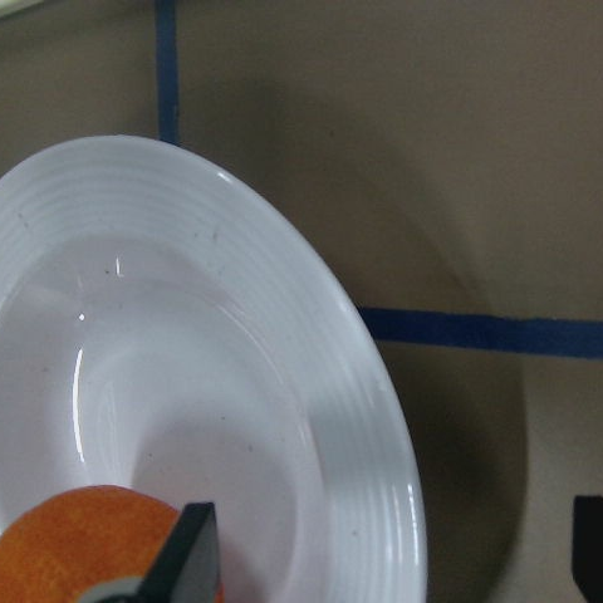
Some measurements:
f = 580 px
1. Is the plate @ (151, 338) within a radius of 58 mm around the gripper fingertips? Return a boolean.
false
2. Check whether the orange sits less than 67 mm away from the jaw tips. Return a boolean.
false
